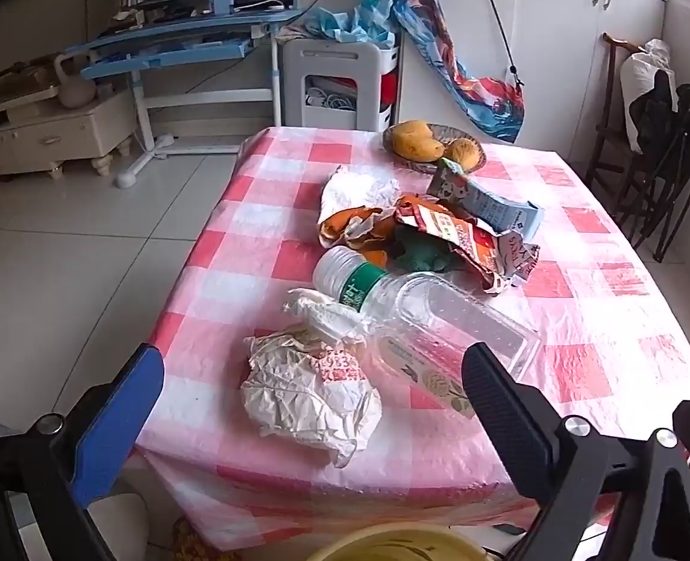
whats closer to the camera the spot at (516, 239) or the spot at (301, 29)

spot at (516, 239)

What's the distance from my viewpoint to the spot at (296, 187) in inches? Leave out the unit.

16.5

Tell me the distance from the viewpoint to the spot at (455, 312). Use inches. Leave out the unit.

9.0

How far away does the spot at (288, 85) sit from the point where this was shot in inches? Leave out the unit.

47.0

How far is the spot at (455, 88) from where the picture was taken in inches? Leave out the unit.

44.4

